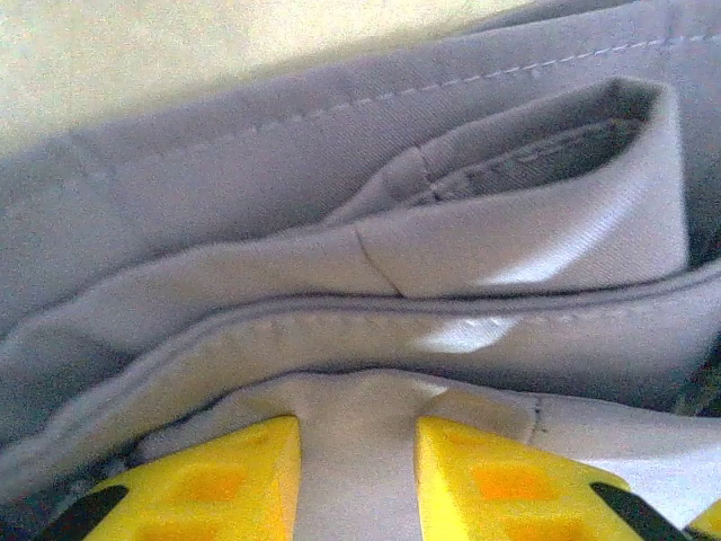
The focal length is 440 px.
What's the depth of the point at x=629, y=61 in this frame, in cm?
About 9.3 cm.
depth of the point at x=624, y=524
Measure in cm.
About 5.4 cm.
need distance the point at x=114, y=444 to the point at x=506, y=107
Measure in cm.
About 9.7 cm.
How far away from the viewer does the point at x=136, y=271 sit, in cm?
About 7.5 cm.
